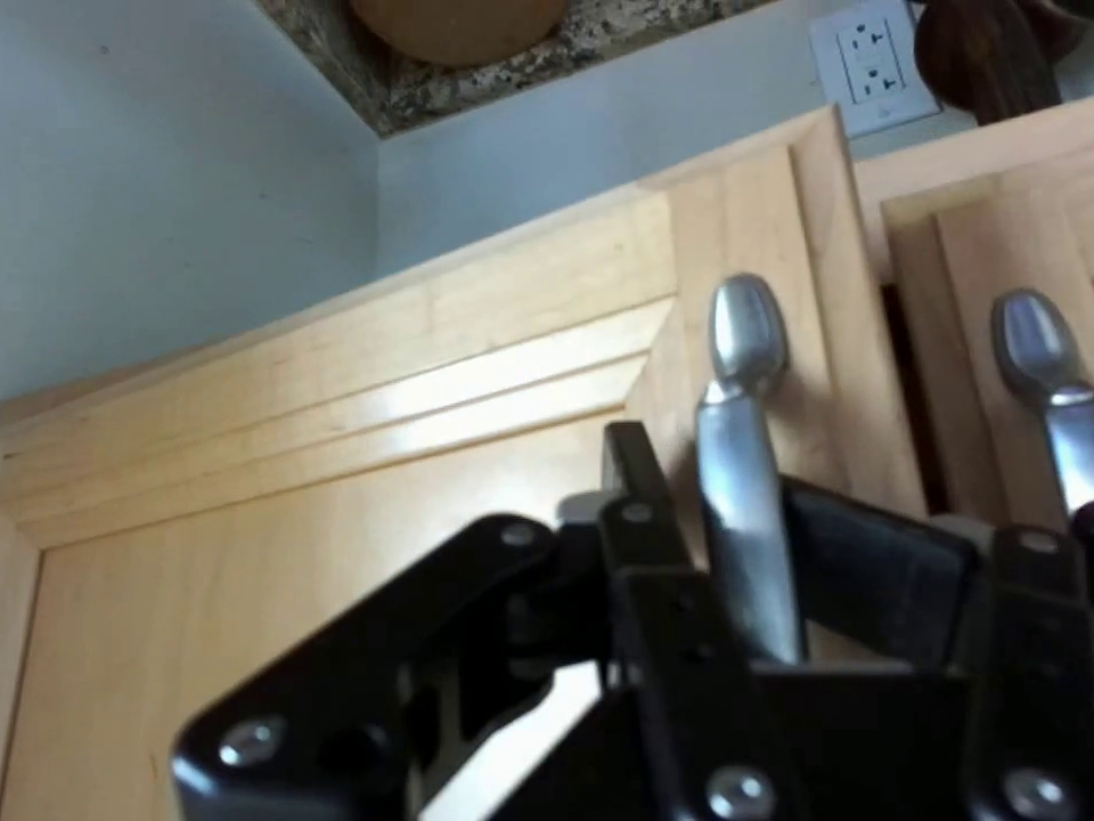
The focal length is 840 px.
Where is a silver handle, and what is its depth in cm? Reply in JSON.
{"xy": [741, 480], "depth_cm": 14.7}
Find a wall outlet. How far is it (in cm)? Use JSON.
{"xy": [872, 62], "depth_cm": 60.5}
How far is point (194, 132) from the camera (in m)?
0.545
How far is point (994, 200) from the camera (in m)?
0.200
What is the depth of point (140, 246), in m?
0.483
